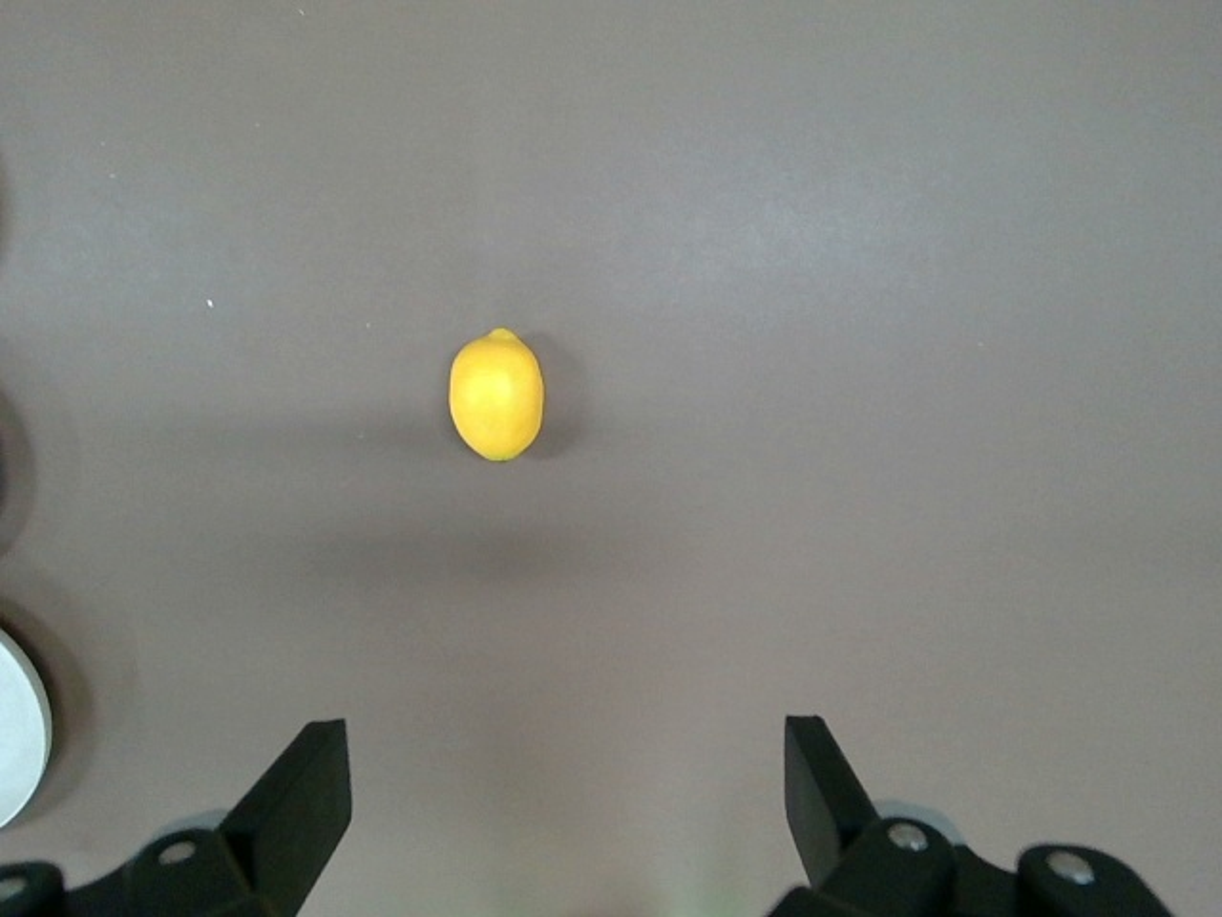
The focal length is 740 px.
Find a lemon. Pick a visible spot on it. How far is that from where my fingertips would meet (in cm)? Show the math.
Where the fingertips would meet: pixel (567, 730), depth ≈ 16.4 cm
Lemon: pixel (493, 373), depth ≈ 48.7 cm
Ahead = object depth − fingertip depth = 48.7 − 16.4 = 32.3 cm
Right of the fingertips ≈ -7.0 cm
Down from the fingertips ≈ -11.8 cm
Straight-line distance = √(ahead² + right² + down²) = √(32.3² + (-7.0)² + (-11.8)²) = 35.1 cm
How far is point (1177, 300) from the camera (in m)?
0.519
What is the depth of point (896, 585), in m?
0.570
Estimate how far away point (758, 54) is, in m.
0.499
